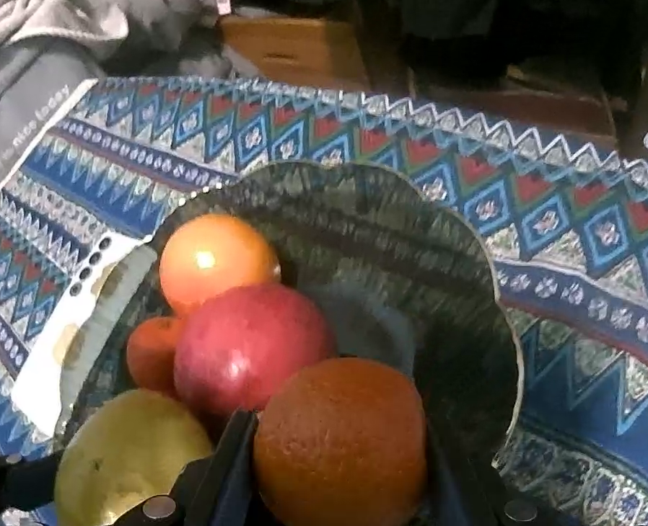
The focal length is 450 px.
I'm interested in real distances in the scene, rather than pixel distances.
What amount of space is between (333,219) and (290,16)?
2.076 feet

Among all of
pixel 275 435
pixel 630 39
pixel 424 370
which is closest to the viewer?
pixel 275 435

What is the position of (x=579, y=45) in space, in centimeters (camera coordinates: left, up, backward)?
(-33.1, 30.2, -47.1)

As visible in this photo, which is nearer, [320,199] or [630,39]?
[320,199]

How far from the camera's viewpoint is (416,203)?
20.2cm

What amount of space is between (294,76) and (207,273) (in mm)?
711

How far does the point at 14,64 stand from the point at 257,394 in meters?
0.516

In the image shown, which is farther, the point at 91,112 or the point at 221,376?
the point at 91,112

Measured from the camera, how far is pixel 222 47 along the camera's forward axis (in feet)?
2.706

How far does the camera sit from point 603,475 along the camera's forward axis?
5.68 inches

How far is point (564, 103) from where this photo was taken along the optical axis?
22.35 inches

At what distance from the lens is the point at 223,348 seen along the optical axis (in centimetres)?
17.3

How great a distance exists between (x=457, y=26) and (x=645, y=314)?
0.359m

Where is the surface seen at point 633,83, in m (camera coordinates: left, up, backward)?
(-0.418, 0.264, -0.470)

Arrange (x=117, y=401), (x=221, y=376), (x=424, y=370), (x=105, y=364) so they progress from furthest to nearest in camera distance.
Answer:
1. (x=105, y=364)
2. (x=424, y=370)
3. (x=221, y=376)
4. (x=117, y=401)

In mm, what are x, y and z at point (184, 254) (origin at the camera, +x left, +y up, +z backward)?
(72, 5, -223)

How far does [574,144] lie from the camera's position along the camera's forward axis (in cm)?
23.3

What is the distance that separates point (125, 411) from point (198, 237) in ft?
0.368

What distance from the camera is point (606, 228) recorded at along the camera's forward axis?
0.196 m

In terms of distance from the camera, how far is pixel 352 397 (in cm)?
9.6

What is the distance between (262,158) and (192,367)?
0.186 m

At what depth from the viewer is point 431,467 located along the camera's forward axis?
0.094 m

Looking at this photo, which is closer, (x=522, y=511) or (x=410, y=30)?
(x=522, y=511)
